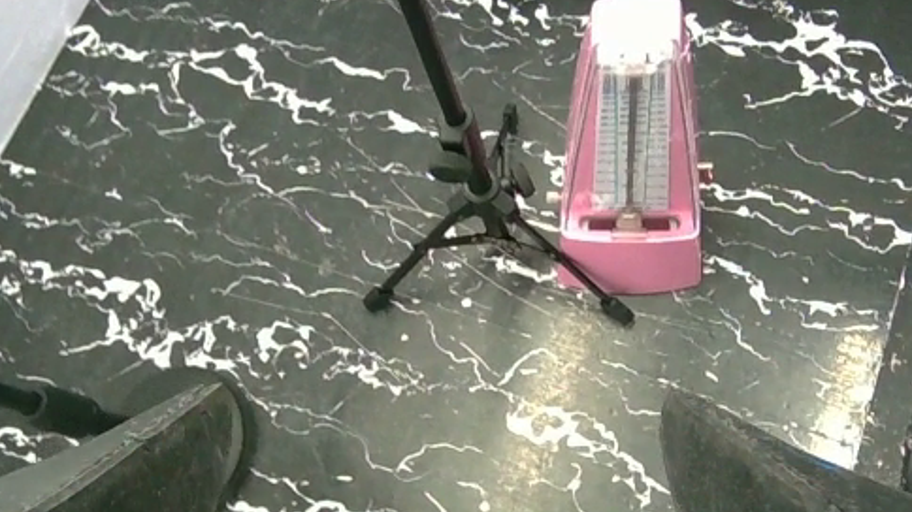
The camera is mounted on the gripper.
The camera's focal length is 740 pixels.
Please estimate the fingertips' distance from the pink metronome. Use cm.
Answer: 26.4
